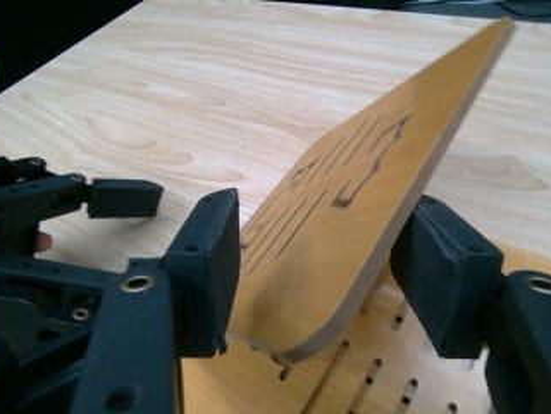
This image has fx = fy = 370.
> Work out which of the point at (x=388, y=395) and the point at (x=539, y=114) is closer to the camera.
the point at (x=388, y=395)
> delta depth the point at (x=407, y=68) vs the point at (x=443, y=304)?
21.0 cm
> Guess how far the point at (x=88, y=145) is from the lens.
31.3 cm
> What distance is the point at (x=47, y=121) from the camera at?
35.3 cm
